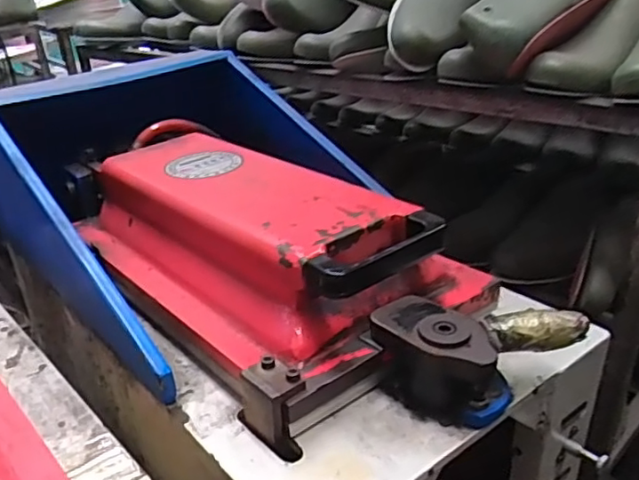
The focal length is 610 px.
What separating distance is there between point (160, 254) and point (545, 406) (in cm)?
45.0

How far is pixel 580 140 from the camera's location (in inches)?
42.66

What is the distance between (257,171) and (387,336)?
0.277 m

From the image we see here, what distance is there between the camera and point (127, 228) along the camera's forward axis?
77.1 centimetres

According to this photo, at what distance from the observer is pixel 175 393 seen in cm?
55.4

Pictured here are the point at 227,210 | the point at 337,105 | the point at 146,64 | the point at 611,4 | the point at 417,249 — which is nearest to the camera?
the point at 417,249

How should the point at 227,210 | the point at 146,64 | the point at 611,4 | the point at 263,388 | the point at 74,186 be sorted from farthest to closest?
the point at 146,64, the point at 74,186, the point at 611,4, the point at 227,210, the point at 263,388

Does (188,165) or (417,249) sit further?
(188,165)

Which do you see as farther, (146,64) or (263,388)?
(146,64)

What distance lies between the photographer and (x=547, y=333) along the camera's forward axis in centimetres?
53.4

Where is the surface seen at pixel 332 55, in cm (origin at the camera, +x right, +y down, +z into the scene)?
(1.7, -25.4, 86.3)

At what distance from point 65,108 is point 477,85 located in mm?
553

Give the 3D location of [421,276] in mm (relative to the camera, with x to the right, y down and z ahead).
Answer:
(103, 37, 632)

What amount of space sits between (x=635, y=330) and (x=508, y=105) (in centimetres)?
29.8

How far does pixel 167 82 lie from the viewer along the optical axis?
0.945 metres

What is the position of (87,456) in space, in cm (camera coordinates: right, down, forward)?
(-20.2, 18.8, 50.4)

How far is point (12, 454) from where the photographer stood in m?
0.448

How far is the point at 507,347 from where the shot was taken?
1.756 feet

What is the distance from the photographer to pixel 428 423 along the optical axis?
1.732ft

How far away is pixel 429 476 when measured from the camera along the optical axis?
1.601 feet

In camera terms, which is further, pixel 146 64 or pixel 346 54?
pixel 146 64

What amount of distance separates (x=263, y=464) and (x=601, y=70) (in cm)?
50.1

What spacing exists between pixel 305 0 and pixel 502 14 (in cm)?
36.7
